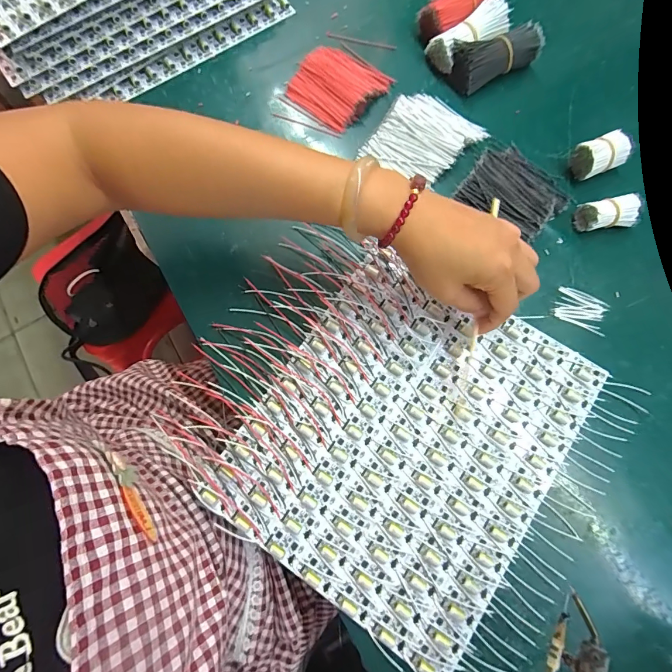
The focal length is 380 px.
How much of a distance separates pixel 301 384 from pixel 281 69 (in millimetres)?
363

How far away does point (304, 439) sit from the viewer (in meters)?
0.332

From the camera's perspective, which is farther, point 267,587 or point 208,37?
point 208,37

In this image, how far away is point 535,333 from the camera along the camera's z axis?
0.352 metres

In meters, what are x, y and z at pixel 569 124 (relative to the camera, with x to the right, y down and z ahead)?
(0.252, -0.227, 0.408)

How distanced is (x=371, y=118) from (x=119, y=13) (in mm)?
287

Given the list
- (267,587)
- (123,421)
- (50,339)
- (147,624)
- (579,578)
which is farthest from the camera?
(50,339)

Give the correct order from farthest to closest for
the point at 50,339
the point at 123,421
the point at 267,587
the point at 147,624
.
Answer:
the point at 50,339 > the point at 123,421 > the point at 267,587 > the point at 147,624

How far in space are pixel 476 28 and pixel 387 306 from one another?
0.317 meters

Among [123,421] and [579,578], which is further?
[123,421]

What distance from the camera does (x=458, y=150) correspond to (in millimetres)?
388

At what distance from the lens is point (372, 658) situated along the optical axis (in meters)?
0.291

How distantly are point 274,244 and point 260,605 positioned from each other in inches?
13.91

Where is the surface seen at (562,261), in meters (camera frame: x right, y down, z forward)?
(0.222, -0.073, 0.371)

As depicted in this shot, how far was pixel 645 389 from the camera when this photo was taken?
336 mm

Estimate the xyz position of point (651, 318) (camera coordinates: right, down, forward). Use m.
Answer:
(0.291, -0.016, 0.350)

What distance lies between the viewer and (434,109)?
0.403 meters

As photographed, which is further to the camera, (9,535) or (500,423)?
(500,423)

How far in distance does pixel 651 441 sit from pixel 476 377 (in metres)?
0.155

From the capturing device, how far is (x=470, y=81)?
1.341 ft

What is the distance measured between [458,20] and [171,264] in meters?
0.409

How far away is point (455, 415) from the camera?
0.335 meters

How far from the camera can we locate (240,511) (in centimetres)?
31.8
